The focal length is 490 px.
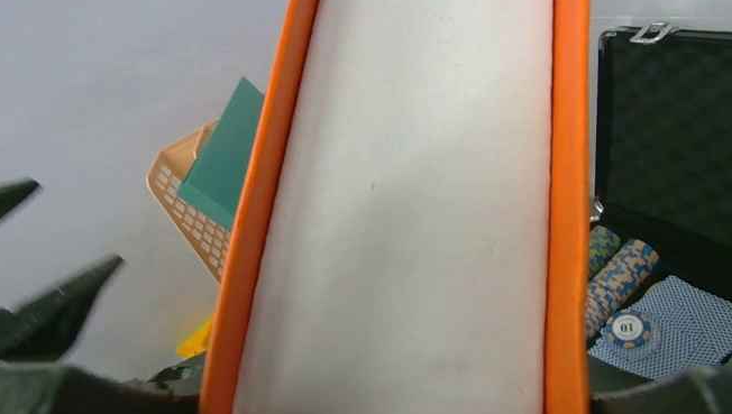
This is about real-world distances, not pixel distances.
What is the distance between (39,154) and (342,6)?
747 millimetres

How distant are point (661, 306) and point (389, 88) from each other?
48.0 centimetres

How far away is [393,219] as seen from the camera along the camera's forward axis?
0.075 metres

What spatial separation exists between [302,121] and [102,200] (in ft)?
2.509

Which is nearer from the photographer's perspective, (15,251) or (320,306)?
(320,306)

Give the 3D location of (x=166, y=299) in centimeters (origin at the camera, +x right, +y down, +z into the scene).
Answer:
(-33.8, 15.8, 84.5)

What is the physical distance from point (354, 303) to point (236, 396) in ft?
0.080

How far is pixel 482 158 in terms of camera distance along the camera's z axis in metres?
0.076

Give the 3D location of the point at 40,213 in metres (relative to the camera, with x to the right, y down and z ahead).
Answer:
(-0.458, 0.010, 0.714)

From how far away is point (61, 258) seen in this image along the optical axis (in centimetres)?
74.4

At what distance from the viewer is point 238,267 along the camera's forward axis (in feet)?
0.263

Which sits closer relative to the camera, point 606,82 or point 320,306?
point 320,306

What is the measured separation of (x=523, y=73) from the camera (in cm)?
7.9

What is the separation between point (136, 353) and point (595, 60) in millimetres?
535

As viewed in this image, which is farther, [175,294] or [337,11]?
[175,294]

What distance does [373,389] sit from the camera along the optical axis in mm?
69

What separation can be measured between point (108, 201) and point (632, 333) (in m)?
0.797

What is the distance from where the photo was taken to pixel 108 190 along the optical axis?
0.750 metres

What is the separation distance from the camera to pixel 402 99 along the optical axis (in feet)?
0.266

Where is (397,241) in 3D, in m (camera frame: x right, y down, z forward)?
(0.005, 0.005, 0.074)

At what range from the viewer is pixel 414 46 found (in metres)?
0.084

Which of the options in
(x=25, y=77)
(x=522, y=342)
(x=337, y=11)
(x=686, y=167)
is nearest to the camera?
(x=522, y=342)

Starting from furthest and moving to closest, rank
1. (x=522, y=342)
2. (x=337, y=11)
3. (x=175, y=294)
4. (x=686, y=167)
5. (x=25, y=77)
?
(x=175, y=294), (x=25, y=77), (x=686, y=167), (x=337, y=11), (x=522, y=342)
